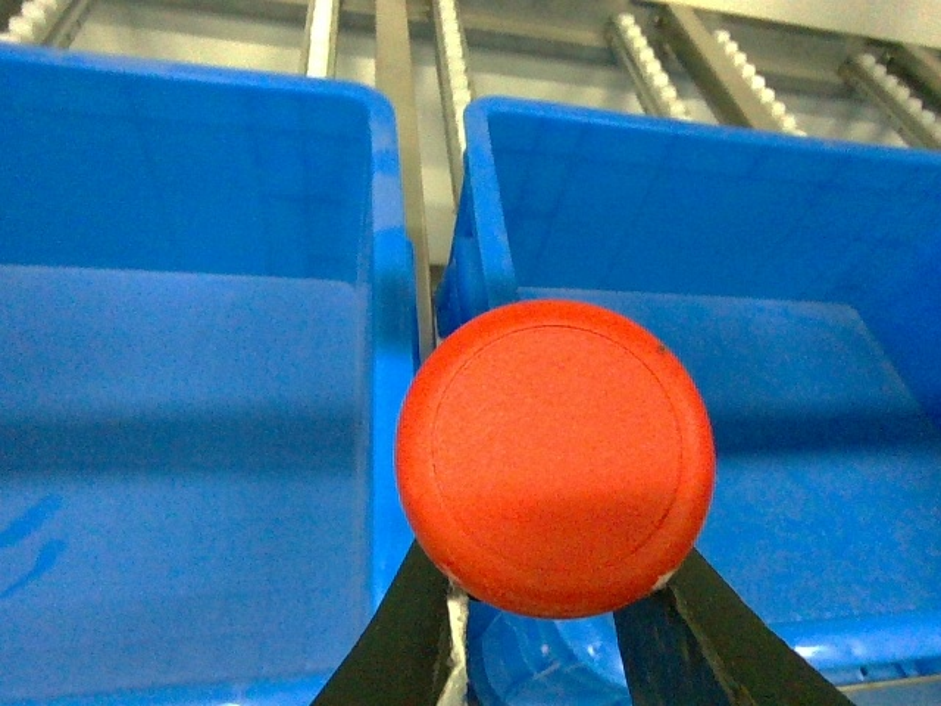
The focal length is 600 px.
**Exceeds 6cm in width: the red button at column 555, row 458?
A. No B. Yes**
A

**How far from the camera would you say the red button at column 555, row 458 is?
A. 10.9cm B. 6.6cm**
B

